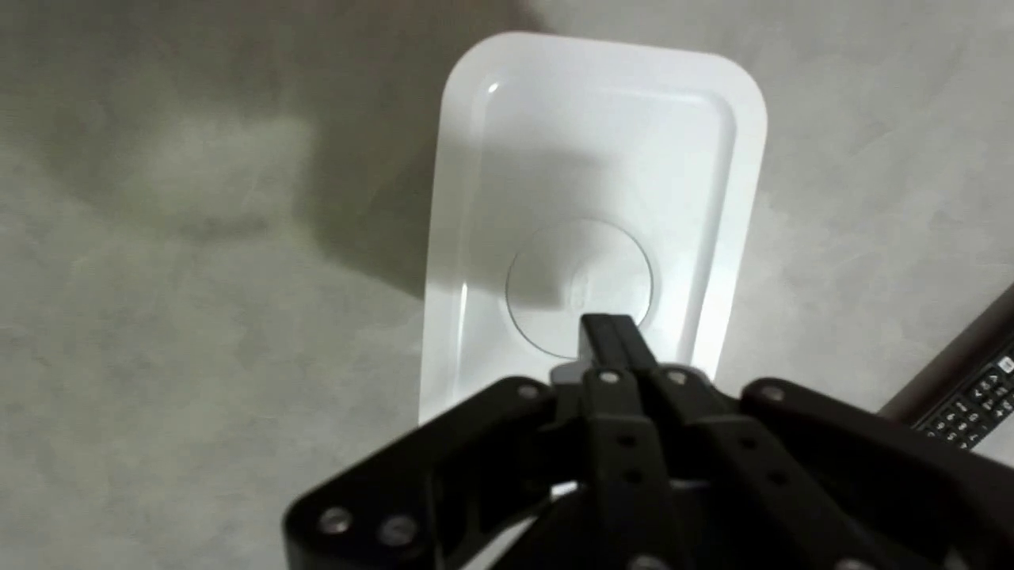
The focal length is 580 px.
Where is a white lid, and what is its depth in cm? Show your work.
Location: (602, 182)
Edges: (430, 224), (743, 253)
Apparent span = √((743 - 430)² + (253 - 224)²) = 314 px
Actual span ≈ 10.6 cm
Depth = focal length · actual span / apparent span = 580 · 10.6 / 314 = 19.6 cm
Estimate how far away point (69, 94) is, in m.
0.324
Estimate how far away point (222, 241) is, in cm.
35.2
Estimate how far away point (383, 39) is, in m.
0.323
